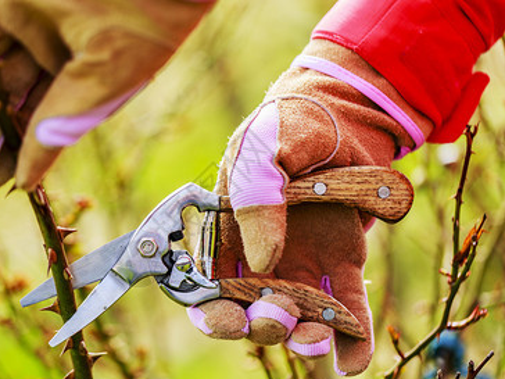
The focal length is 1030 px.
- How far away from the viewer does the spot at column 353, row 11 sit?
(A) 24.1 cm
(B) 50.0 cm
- (B) 50.0 cm
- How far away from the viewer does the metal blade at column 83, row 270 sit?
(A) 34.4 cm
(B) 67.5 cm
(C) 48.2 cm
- (C) 48.2 cm
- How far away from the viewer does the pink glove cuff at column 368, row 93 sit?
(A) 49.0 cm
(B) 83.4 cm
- (A) 49.0 cm
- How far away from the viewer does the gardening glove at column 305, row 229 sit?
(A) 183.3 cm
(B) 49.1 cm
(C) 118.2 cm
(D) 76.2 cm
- (B) 49.1 cm
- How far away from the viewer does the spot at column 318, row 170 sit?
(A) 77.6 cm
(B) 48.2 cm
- (B) 48.2 cm
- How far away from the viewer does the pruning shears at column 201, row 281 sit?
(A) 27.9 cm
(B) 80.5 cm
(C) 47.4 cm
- (C) 47.4 cm
